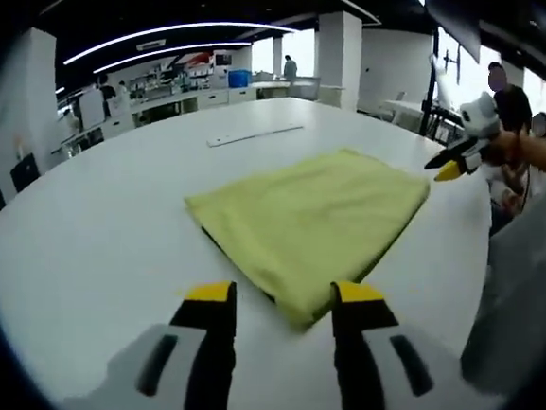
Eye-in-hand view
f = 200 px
| sensor-to-folded yellow-green garment at pixel (310, 209) distance (cm) | 25.5 |
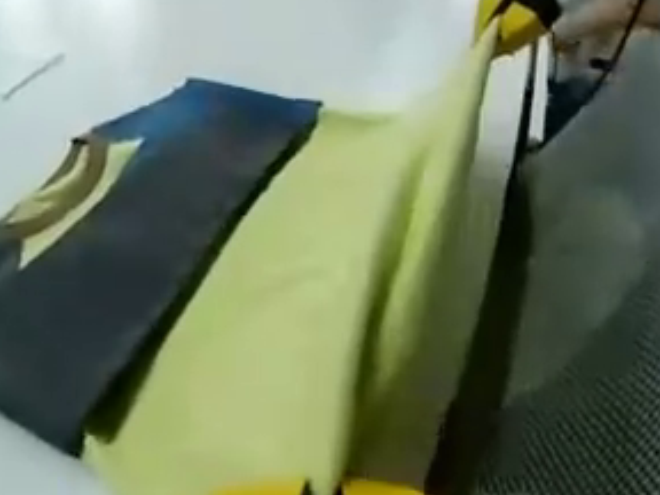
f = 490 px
| sensor-to-point (257, 193) distance (cm) | 34.4 |
